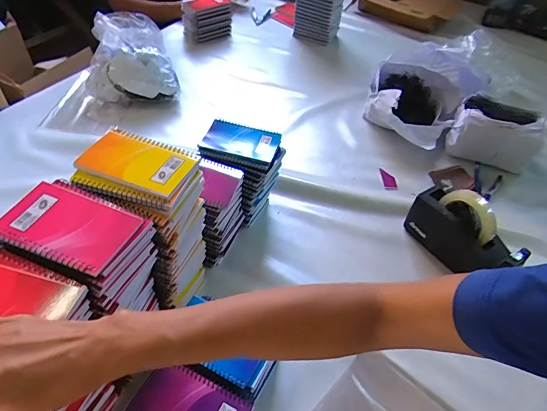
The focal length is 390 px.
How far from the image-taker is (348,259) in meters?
0.731

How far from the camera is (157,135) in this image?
3.107 feet

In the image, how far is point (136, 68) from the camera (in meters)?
0.980

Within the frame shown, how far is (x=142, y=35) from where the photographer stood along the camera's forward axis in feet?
3.462

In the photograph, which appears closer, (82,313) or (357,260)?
(82,313)

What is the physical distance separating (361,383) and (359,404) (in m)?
0.029

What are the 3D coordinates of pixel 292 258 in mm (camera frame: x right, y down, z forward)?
(34, 98, 714)

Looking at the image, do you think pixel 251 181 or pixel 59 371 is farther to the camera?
pixel 251 181

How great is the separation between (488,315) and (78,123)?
103.3 cm

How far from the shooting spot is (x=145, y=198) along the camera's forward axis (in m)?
0.445

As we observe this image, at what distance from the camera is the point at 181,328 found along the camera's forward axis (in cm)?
29.0

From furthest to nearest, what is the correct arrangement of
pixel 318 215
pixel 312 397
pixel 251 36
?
pixel 251 36, pixel 318 215, pixel 312 397

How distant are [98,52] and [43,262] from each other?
82.6 centimetres

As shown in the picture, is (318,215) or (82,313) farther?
(318,215)

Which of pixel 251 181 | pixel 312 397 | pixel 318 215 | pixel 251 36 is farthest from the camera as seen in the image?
pixel 251 36

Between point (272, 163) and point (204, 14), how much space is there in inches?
34.13

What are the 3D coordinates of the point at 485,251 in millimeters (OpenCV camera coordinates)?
(373, 81, 691)

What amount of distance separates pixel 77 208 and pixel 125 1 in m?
1.331

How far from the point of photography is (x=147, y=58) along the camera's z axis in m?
0.994

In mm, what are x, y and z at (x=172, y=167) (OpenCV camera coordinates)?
(-124, -46, 477)

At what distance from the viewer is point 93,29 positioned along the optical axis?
1065mm

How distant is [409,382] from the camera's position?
0.573 m

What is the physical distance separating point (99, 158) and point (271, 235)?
14.55 inches
